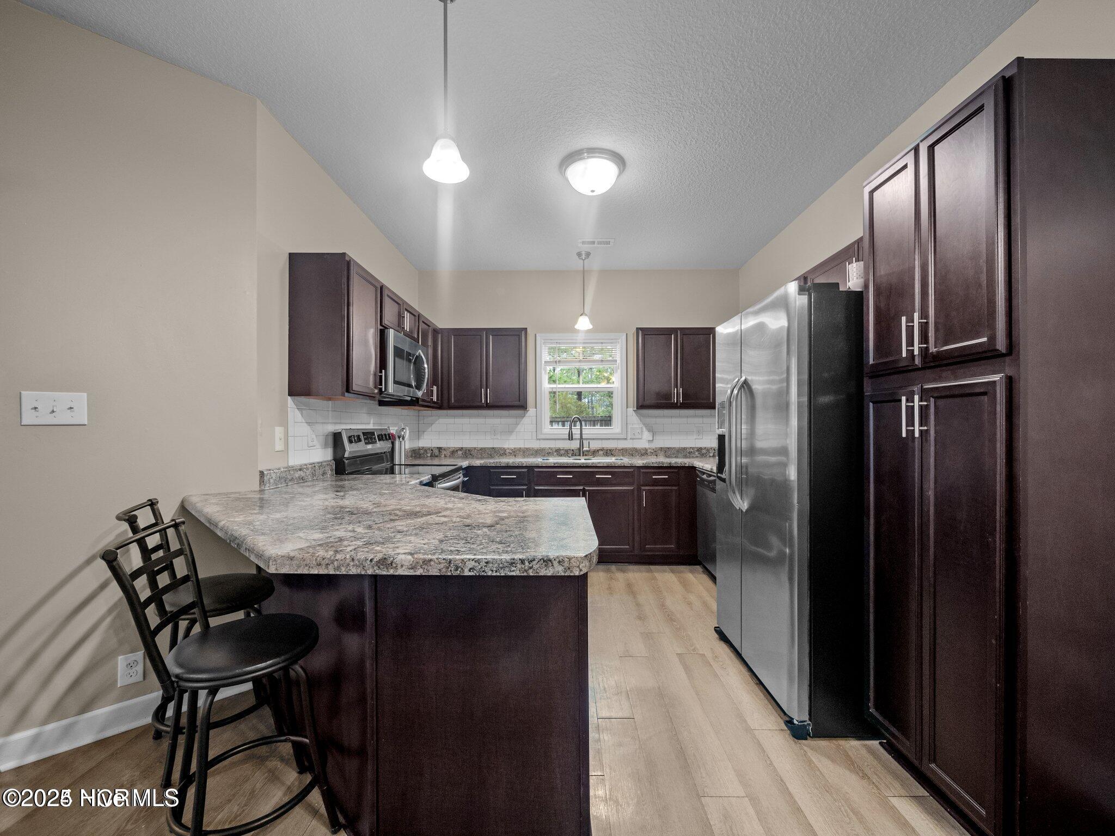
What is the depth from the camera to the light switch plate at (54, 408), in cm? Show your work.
Edge pixels: (20, 408), (87, 408)
Real span across the view ≈ 24.9 cm
Apparent span = 87 − 20 = 67 px
Focal length ≈ 450 px
Distance = focal length × real span ÷ apparent span = 450 × 24.9 ÷ 67 = 167.2 cm
